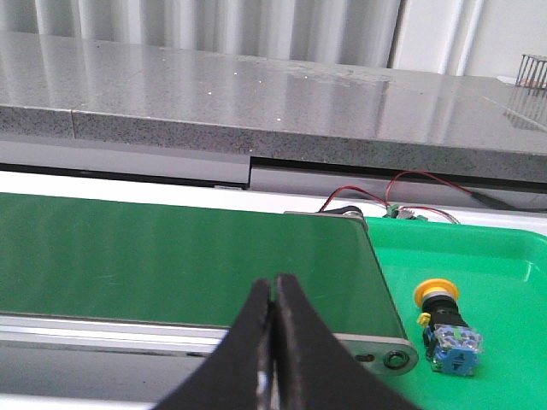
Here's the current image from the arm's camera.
Q1. between the button at (447,328) and the green tray at (503,257) which is further from camera
A1. the green tray

Q2. At what distance from the camera does pixel (438,77) appear in cm?
A2. 101.6 centimetres

Q3. Which would the camera see as farther away: pixel (391,67) or pixel (344,382)?
A3. pixel (391,67)

Q4. does the camera sit more than 100 centimetres from pixel (264,155)
A4. no

Q5. Does pixel (221,34) appear closer to the camera than pixel (192,155) in this picture?
A5. no

Q6. is the camera less than 20 centimetres away from pixel (226,212)
A6. no

